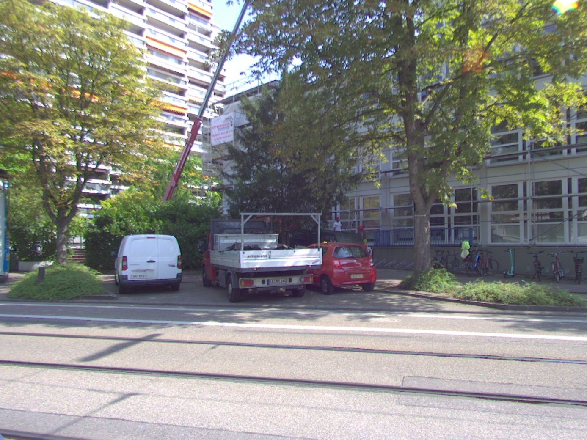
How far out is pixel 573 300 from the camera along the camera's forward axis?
858cm

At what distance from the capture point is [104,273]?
65.8ft

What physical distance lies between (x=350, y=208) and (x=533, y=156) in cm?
1171

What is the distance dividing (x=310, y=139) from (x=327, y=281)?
3985 millimetres

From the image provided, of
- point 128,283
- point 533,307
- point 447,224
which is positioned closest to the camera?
point 533,307

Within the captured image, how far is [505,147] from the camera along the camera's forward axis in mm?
19626

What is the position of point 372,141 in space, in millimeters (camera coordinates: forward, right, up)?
(14381, 2718, 2630)

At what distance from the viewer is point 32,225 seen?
68.2 ft

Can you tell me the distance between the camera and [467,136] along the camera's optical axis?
11077mm

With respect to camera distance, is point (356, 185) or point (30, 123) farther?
point (356, 185)

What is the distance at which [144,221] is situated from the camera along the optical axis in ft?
66.6

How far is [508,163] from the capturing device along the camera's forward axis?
19178 mm

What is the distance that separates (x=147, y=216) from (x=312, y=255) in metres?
13.0

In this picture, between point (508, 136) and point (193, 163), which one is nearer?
point (508, 136)

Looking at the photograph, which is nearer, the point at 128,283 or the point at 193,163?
the point at 128,283

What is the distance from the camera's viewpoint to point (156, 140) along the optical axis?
16.3 m

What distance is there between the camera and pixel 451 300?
986 centimetres

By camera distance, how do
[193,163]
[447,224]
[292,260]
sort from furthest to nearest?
1. [193,163]
2. [447,224]
3. [292,260]

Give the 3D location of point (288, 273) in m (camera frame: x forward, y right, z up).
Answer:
(11.36, -0.12, -1.39)

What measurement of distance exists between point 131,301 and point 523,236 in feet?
54.3

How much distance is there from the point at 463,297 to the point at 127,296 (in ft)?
29.0

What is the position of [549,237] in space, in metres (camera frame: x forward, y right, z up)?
(17.95, 11.38, -0.73)

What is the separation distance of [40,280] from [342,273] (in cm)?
871
